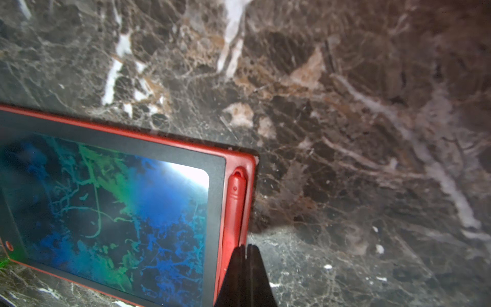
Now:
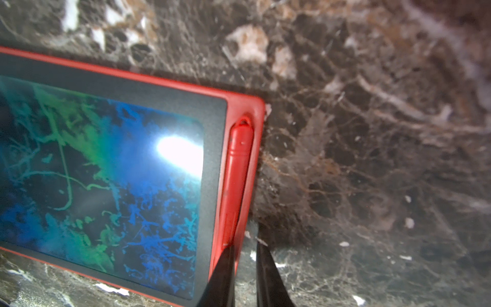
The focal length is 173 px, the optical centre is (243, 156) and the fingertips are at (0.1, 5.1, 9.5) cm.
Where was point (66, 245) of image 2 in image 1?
[92, 267]
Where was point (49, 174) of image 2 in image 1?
[84, 209]
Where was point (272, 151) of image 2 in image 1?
[262, 191]
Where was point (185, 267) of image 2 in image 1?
[193, 288]
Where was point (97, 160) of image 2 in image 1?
[123, 199]
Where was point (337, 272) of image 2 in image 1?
[325, 291]
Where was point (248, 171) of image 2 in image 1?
[244, 210]
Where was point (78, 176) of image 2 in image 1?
[107, 211]
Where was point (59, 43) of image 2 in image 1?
[98, 113]
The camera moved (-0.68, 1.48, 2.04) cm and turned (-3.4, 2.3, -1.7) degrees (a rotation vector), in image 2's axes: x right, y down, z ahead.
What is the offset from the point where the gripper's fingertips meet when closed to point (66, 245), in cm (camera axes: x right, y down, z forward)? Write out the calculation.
Match in image 1: (92, 267)
Lens distortion: small
Without the rotation = (92, 267) rotated by (3.4, -2.3, 1.7) degrees = (82, 252)
Parallax in x = 82 - 66 = 16 px
Pixels from centre = 82 - 243 = -161 px
Depth = (focal length × move right - pixels from centre × move ahead) / parallax = (173 × (-0.68) - (-161) × 2.04) / 16 = (-117.64 - (-328.44)) / 16 = 210.8 / 16 = 13.2 cm
Right of the camera ≈ -13.6 cm
Down from the camera ≈ 6.3 cm
From the fingertips = (right, down, depth) - fingertips = (-13.6, 6.3, 13.2) - (0.1, 5.1, 9.5) = (-13.7, 1.2, 3.7) cm
Is that point where the fingertips would close? no
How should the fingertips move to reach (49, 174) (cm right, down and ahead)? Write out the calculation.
Match in image 1: (84, 209)
Lens distortion: small
Without the rotation = (84, 209) rotated by (3.4, -2.3, 1.7) degrees = (72, 195)
Parallax in x = 72 - 49 = 23 px
Pixels from centre = 72 - 243 = -171 px
Depth = (focal length × move right - pixels from centre × move ahead) / parallax = (173 × (-0.68) - (-171) × 2.04) / 23 = (-117.64 - (-348.84)) / 23 = 231.2 / 23 = 10.1 cm
Right of the camera ≈ -11.4 cm
Down from the camera ≈ 0.9 cm
From the fingertips = (right, down, depth) - fingertips = (-11.4, 0.9, 10.1) - (0.1, 5.1, 9.5) = (-11.5, -4.2, 0.6) cm
Is that point where the fingertips would close? no
